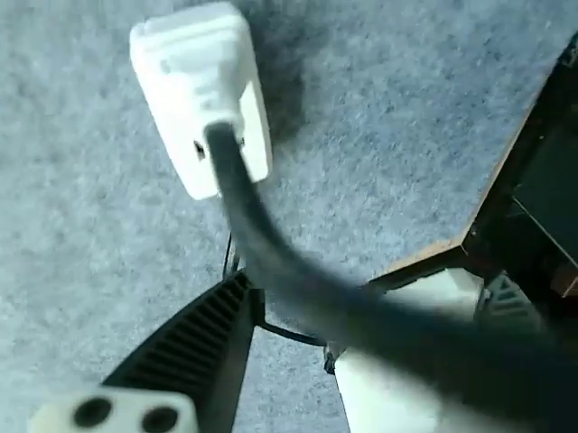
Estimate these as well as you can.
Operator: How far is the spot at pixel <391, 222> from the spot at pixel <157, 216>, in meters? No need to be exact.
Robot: About 0.10m
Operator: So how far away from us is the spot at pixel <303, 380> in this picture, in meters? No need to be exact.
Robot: About 0.24m
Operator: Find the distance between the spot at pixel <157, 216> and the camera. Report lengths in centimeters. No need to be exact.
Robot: About 16cm
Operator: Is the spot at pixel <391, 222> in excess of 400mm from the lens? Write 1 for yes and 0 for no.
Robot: 0
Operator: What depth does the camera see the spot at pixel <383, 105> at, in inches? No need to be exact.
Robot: About 5in
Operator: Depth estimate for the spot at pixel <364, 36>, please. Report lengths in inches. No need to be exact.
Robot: About 5in
